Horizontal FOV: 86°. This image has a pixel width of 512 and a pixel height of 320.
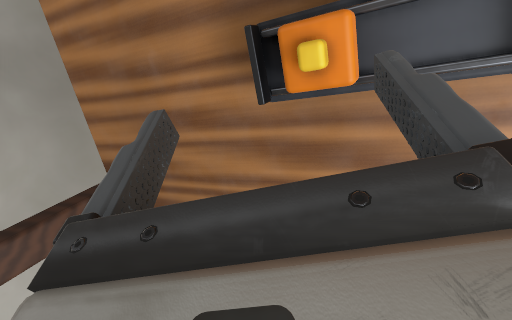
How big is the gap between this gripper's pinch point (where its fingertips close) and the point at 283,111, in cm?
20.0

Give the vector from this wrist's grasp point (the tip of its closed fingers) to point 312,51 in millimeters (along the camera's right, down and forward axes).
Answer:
(37, -49, 60)

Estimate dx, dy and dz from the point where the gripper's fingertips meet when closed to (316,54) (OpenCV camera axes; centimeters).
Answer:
(4.0, -4.7, 5.9)

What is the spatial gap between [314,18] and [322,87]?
0.172 ft

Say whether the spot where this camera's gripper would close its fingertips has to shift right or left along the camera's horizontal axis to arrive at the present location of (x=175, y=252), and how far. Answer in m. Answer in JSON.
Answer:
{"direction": "left", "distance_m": 0.023}

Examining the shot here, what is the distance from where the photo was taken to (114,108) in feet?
1.595

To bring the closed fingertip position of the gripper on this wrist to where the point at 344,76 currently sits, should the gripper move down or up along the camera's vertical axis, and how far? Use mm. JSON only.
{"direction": "up", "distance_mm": 33}

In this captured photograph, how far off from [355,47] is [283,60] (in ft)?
0.188

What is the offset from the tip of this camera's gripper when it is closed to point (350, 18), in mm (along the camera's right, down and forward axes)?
(64, -71, 53)

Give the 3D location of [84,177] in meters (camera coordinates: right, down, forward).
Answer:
(-0.921, 0.094, 1.486)

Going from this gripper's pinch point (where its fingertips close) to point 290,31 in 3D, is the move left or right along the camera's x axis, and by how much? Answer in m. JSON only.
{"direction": "right", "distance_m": 0.022}

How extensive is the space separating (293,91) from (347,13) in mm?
70

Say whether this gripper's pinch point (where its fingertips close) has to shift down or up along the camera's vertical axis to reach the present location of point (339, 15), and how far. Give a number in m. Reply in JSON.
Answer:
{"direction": "up", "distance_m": 0.073}

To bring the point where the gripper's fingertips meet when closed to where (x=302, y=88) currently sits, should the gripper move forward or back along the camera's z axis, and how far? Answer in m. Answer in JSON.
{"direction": "forward", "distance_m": 0.086}

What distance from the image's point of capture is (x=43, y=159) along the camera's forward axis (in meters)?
1.320

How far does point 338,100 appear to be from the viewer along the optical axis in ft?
1.017

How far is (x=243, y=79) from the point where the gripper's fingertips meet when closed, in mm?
217

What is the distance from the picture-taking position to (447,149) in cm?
8.0

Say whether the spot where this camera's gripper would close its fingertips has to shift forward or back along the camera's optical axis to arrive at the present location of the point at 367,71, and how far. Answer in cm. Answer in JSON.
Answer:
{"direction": "forward", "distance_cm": 9.6}

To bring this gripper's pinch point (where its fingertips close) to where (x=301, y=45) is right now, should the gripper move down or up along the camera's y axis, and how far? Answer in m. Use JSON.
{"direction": "up", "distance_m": 0.055}
